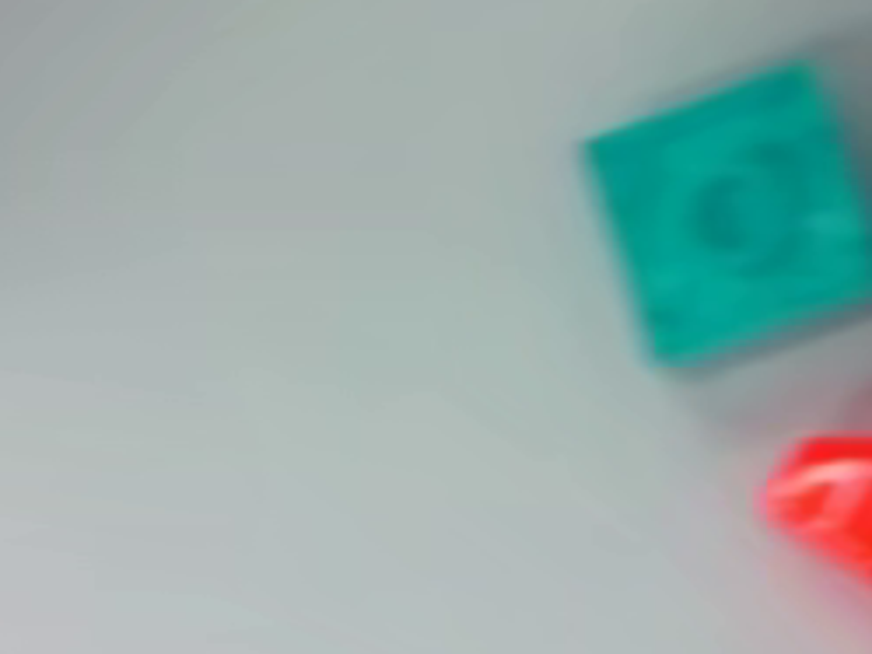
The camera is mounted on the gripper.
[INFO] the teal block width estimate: 3.3 cm
